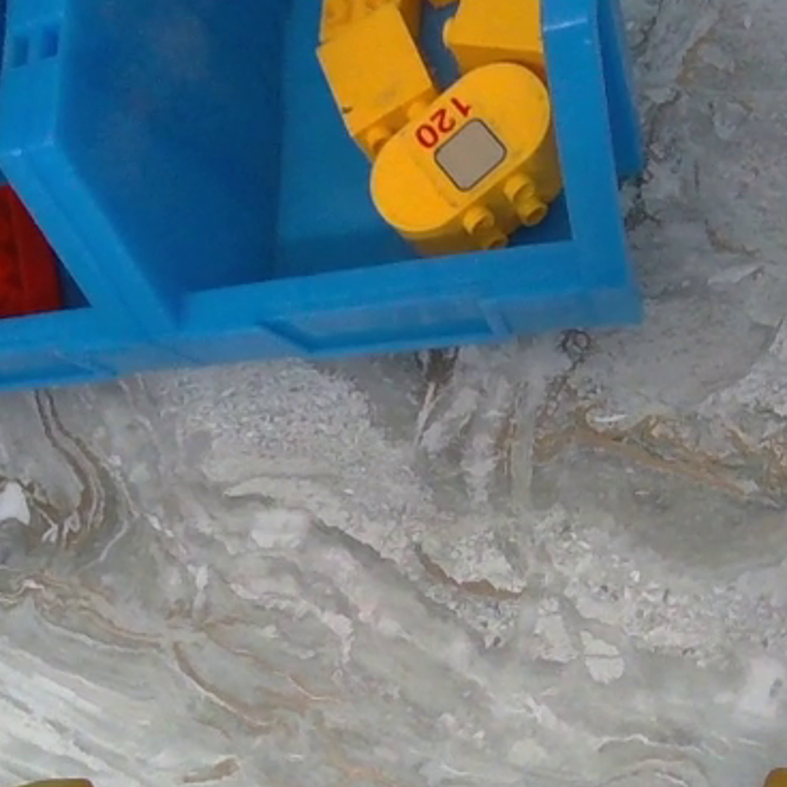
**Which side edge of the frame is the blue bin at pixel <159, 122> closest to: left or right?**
left

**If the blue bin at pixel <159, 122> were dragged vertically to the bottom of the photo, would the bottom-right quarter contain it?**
no

